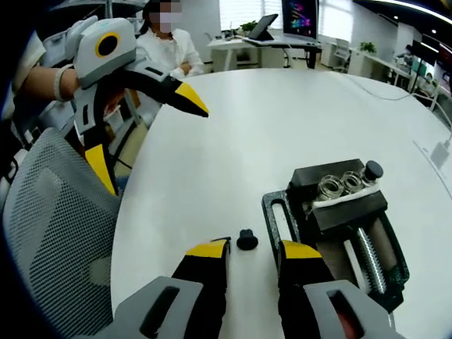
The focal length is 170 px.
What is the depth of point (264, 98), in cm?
34.1
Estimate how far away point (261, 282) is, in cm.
11.3
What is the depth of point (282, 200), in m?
0.165
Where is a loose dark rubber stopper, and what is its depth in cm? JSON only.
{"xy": [246, 239], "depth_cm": 13.1}
